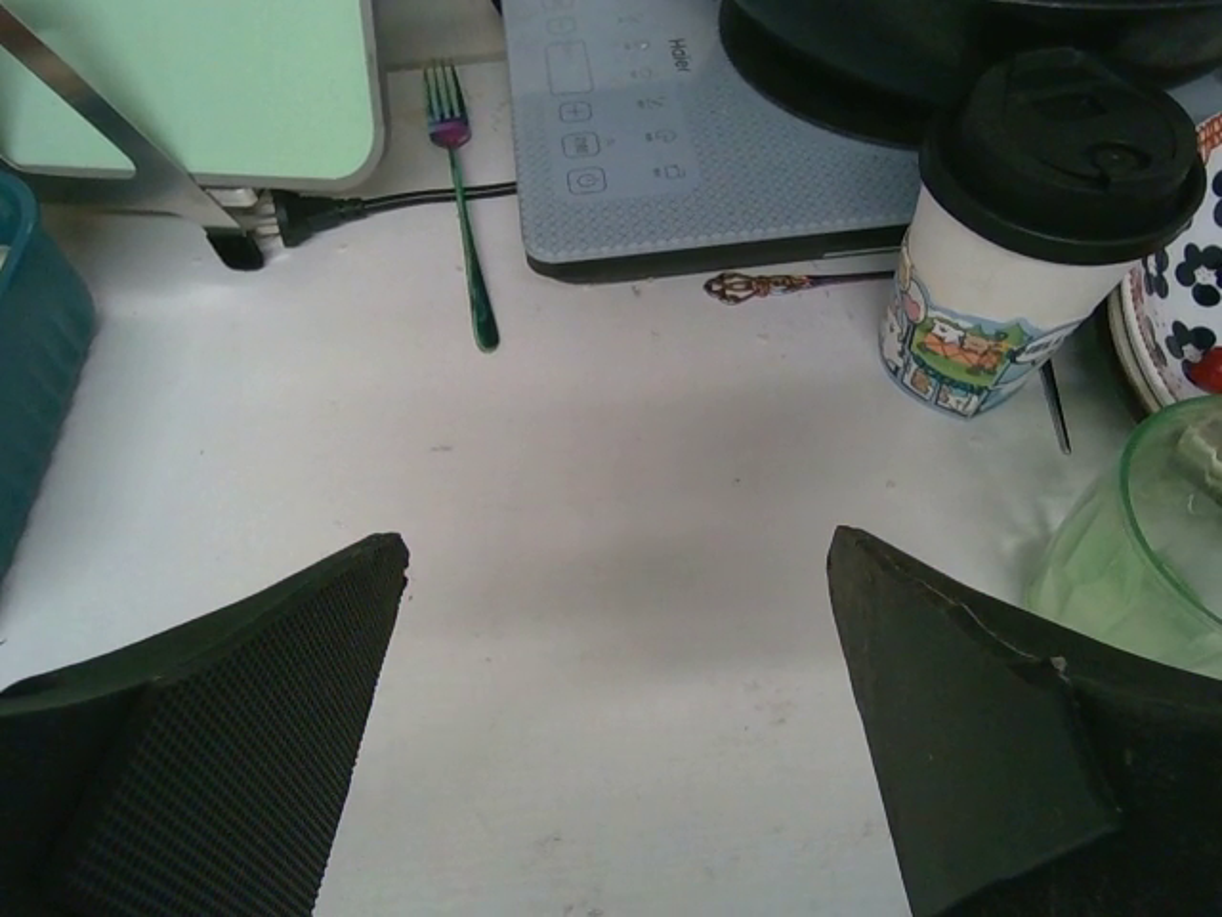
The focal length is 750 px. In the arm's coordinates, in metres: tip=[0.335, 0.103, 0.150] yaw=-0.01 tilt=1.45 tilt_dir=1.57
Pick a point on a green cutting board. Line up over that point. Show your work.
Green cutting board: pixel (256, 90)
Spot straight below the gripper: (628, 726)
Offset right in the picture ~ -0.158 m
Offset up in the picture ~ 0.252 m
Picture right, in the arm's axes = (cos(yaw), sin(yaw)) = (cos(-0.01), sin(-0.01)) = (1.000, -0.010)
Picture up, in the arm's axes = (-sin(yaw), cos(yaw)) = (0.010, 1.000)
Move = offset right * picture right + offset up * picture up = -0.158 * (1.000, -0.010) + 0.252 * (0.010, 1.000) = (-0.155, 0.254) m
Target = tip + move = (0.335, 0.103) + (-0.155, 0.254) = (0.180, 0.357) m
Length of the move = sqrt((-0.155)**2 + 0.254**2) = 0.298 m
Lined up before moving (within 0.02 m)? 0.298 >= 0.02, so no
